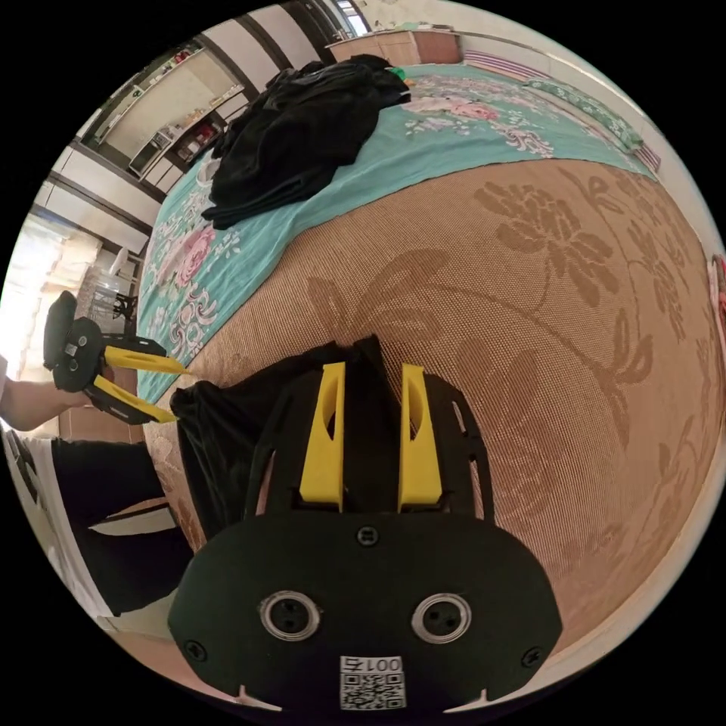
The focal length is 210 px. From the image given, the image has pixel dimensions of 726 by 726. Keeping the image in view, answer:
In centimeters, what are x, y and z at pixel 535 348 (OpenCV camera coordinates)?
(14.5, -1.9, 14.5)

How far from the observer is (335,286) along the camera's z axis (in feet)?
0.63

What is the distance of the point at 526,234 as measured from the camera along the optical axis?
15.6 centimetres

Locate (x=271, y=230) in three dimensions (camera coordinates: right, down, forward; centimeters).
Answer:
(-12.3, -18.5, 22.9)

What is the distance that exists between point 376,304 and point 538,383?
0.16 metres

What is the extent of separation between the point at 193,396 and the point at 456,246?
321 mm

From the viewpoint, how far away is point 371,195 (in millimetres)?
198

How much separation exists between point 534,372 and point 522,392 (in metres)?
0.02

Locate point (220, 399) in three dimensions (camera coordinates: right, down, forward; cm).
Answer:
(-14.8, 2.9, 18.8)

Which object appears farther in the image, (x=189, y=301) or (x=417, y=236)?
(x=189, y=301)

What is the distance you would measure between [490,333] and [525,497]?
14.5 centimetres

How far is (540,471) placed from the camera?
130 millimetres

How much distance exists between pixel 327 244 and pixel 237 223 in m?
0.20

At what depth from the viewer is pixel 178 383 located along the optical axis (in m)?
0.23

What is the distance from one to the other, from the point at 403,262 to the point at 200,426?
0.28 meters

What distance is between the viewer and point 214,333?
0.23 meters

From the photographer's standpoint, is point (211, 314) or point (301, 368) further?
point (211, 314)

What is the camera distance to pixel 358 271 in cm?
19.1

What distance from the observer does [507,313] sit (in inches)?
6.08

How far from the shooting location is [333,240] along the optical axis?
0.20 meters
